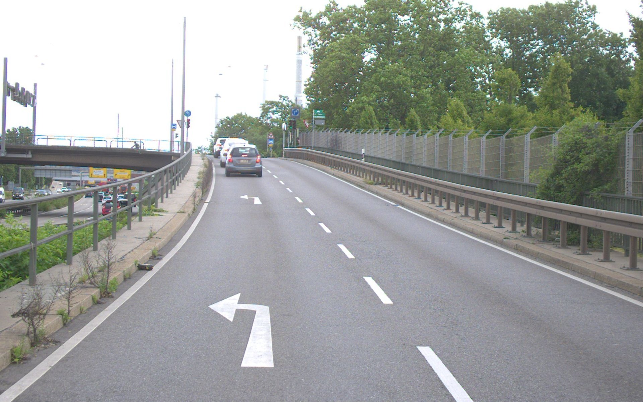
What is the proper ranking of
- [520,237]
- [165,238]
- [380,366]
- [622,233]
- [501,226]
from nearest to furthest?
[380,366]
[622,233]
[165,238]
[520,237]
[501,226]

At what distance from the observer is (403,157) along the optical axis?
50.1m

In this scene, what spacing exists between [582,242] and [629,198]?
213cm

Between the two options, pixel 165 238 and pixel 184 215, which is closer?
pixel 165 238

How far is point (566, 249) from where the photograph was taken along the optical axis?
20.6 metres

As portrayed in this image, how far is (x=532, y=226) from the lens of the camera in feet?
86.5

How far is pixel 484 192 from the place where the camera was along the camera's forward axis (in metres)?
28.3

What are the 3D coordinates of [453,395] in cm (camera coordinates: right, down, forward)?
(95, 139, 810)

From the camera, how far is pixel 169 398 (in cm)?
778

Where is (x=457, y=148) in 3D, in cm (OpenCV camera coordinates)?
(456, -159, 3795)

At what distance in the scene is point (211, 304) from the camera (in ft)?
42.8

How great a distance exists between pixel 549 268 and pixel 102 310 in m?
8.46

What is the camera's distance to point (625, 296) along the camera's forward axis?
572 inches

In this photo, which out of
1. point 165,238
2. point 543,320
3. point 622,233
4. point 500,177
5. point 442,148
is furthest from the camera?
point 442,148

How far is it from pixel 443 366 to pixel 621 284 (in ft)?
22.7

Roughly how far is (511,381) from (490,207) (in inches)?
897

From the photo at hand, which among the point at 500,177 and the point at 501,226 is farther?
the point at 500,177

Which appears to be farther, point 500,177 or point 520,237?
point 500,177

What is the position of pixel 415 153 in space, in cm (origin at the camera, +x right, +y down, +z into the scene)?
(395, -178, 4723)

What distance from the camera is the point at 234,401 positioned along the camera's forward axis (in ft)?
25.3

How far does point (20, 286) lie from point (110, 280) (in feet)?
5.34

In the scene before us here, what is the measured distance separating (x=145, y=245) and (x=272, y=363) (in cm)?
1062

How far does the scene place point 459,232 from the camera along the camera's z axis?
25794mm
